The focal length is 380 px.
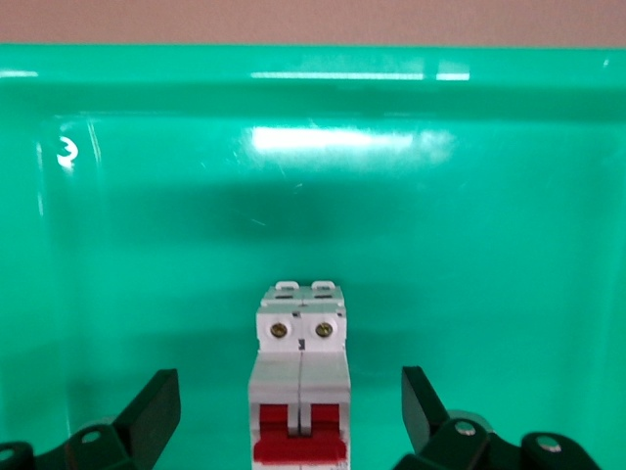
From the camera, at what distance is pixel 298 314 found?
0.15 meters

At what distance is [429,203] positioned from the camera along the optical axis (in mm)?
184

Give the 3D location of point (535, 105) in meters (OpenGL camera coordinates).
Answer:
(0.095, 0.056, -0.161)

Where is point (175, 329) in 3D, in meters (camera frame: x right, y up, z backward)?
(-0.073, -0.048, -0.197)

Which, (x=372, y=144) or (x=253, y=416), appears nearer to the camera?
(x=253, y=416)

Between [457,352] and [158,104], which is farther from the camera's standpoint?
[457,352]

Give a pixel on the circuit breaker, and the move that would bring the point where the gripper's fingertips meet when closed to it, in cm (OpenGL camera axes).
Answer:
(301,378), offset (0.6, 0.9, 3.0)

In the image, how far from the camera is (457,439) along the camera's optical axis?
99mm

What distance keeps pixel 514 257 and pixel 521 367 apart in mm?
61

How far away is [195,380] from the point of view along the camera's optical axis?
202 mm

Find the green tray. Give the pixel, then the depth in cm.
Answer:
(470,236), 18.7 cm

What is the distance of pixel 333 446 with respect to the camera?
0.421 feet

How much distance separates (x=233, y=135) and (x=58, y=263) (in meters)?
0.11

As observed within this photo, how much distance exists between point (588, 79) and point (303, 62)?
0.364 ft

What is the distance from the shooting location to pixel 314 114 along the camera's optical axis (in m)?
0.17

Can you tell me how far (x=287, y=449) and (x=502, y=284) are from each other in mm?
131

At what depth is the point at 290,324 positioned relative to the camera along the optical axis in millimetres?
149

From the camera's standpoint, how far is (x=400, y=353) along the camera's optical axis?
0.649ft

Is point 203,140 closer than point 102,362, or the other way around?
point 203,140
